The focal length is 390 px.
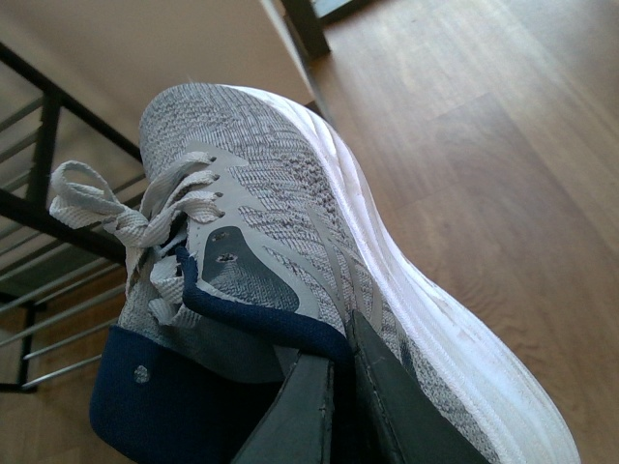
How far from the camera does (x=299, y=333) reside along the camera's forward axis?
7.9 centimetres

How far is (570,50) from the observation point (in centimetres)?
65.8

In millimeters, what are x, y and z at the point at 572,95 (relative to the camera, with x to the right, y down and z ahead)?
(429, -232, 624)

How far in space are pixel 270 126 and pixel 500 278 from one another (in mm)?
498

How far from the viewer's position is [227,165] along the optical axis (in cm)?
14.8

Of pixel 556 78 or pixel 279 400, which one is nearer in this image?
pixel 279 400

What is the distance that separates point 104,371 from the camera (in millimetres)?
115

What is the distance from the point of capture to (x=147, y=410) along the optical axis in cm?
11.3

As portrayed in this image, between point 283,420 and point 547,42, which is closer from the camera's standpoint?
point 283,420

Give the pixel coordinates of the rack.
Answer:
(40, 194)

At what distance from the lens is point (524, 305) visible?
532 mm

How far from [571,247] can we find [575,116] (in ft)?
0.738

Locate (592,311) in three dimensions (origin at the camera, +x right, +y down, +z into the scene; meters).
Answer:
(0.371, 0.099, 0.501)

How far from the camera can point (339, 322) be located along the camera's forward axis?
0.284ft

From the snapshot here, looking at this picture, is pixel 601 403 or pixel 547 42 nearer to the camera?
pixel 601 403

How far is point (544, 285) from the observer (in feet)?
1.752

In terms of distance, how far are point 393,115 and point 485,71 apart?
0.593ft

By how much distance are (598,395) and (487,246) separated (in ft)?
0.751
